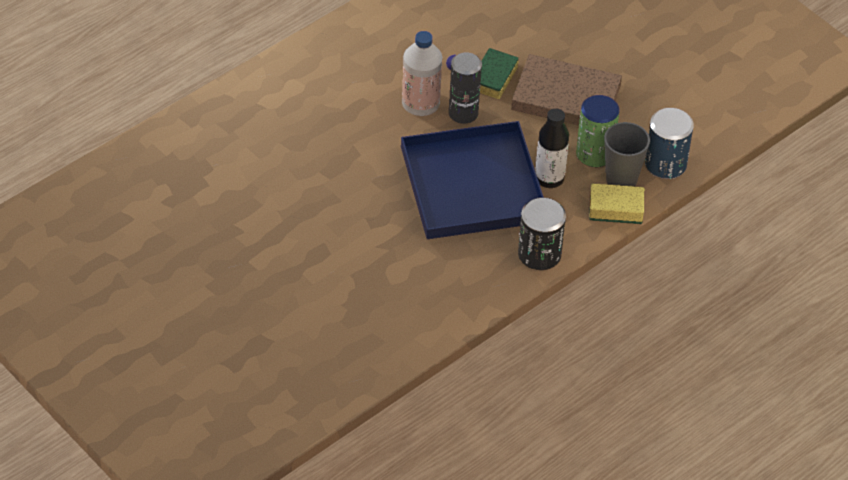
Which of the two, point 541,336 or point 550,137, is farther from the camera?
point 541,336

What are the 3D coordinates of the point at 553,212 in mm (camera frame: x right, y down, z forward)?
(215, -46, 4339)

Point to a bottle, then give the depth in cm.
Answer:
[552, 150], 444.6 cm

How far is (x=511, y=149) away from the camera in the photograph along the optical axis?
4.572 meters

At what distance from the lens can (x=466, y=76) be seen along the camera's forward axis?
177.72 inches

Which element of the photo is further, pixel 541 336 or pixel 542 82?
pixel 541 336

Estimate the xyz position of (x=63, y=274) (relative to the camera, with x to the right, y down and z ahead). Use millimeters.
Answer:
(-602, 58, 4362)

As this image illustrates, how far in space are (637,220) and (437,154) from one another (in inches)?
14.67

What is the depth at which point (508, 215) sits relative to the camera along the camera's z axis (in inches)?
176.12

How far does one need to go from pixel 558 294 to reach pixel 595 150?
0.812 meters

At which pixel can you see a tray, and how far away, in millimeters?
(470, 178), 4525 millimeters

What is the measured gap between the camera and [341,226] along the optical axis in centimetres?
444.9

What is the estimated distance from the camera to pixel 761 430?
5.080 meters

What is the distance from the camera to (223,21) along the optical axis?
5.754m

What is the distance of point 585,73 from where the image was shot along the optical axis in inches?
183.61

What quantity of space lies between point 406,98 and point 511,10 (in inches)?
12.70

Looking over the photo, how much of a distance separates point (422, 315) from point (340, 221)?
24.5cm

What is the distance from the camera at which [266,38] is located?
5.725m

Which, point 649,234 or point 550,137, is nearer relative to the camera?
point 550,137
